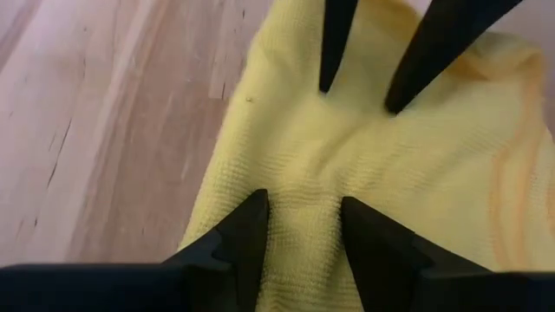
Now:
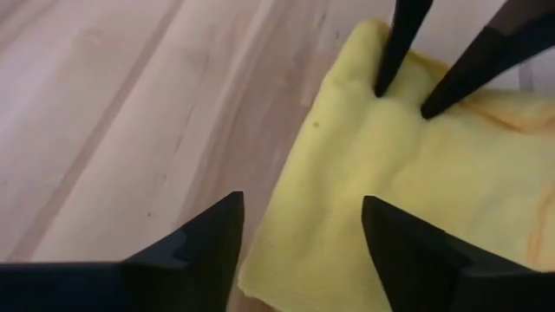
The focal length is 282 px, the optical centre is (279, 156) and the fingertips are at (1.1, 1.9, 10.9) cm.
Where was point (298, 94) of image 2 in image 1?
[205, 86]
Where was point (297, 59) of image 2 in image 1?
[198, 48]
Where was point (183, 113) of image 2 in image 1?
[56, 133]
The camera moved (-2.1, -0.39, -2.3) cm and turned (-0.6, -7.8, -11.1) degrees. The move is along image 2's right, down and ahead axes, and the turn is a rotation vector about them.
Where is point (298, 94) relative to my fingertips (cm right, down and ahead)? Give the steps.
Same point in image 1: (205, 86)
Lens distortion: small
Corrected for the turn = (205, 86) rotated by (0.6, 7.8, 11.1) degrees = (259, 75)
Disparity in x = 259 - 298 = -39 px
Pixels from centre = 259 - 279 = -20 px
Depth = (focal length · move right - pixels from centre · move ahead) / disparity = (282 · (-2.1) - (-20) · (-2.3)) / (-39) = (-592.2 - 46) / (-39) = -638.2 / (-39) = 16.4 cm
Right of the camera = (x - centre x) · depth / focal length = (298 - 279) · 16.4 / 282 = 1.1 cm
Down from the camera = (y - centre y) · depth / focal length = (94 - 156) · 16.4 / 282 = -3.6 cm
From the fingertips = (right, down, depth) - fingertips = (1.1, -3.6, 16.4) - (1.1, 1.9, 10.9) = (0.0, -5.5, 5.5) cm
Would the fingertips close on that exact spot? no
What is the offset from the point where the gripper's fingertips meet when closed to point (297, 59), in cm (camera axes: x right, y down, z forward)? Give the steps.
Same point in image 1: (198, 48)
Lens distortion: small
Corrected for the turn = (198, 48) rotated by (0.6, 7.8, 11.1) degrees = (260, 38)
Disparity in x = 260 - 297 = -37 px
Pixels from centre = 260 - 279 = -19 px
Depth = (focal length · move right - pixels from centre · move ahead) / disparity = (282 · (-2.1) - (-19) · (-2.3)) / (-37) = (-592.2 - 43.7) / (-37) = -635.9 / (-37) = 17.2 cm
Right of the camera = (x - centre x) · depth / focal length = (297 - 279) · 17.2 / 282 = 1.1 cm
Down from the camera = (y - centre y) · depth / focal length = (59 - 156) · 17.2 / 282 = -5.9 cm
From the fingertips = (right, down, depth) - fingertips = (1.1, -5.9, 17.2) - (1.1, 1.9, 10.9) = (0.0, -7.8, 6.3) cm
Would the fingertips close on that exact spot? no
